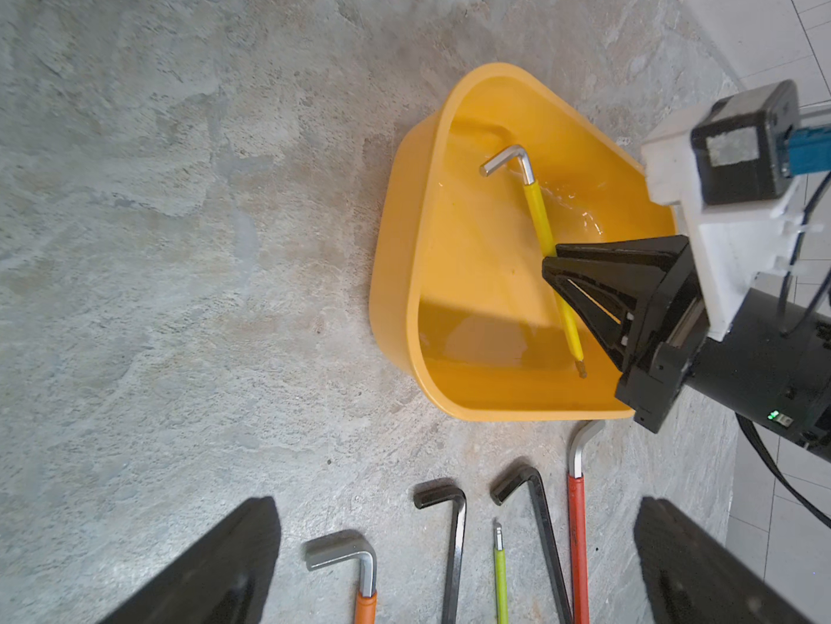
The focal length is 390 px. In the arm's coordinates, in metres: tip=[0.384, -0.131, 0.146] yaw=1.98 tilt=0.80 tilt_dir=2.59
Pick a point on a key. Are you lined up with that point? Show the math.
Key: pixel (540, 216)
Spot straight below the gripper: (286, 387)
Offset right in the picture ≈ 0.157 m
Offset up in the picture ≈ 0.088 m
Picture right, in the arm's axes = (cos(yaw), sin(yaw)) = (cos(1.98), sin(1.98)) = (-0.398, 0.917)
Picture up, in the arm's axes = (-sin(yaw), cos(yaw)) = (-0.917, -0.398)
Move = offset right × picture right + offset up × picture up = 0.157 × (-0.398, 0.917) + 0.088 × (-0.917, -0.398) = (-0.143, 0.109) m
New position = tip + move = (0.384, -0.131) + (-0.143, 0.109) = (0.241, -0.022) m
Length of the move = √((-0.143)² + 0.109²) = 0.180 m
Lined up (within 0.02 m)? 0.180 ≥ 0.02, so no
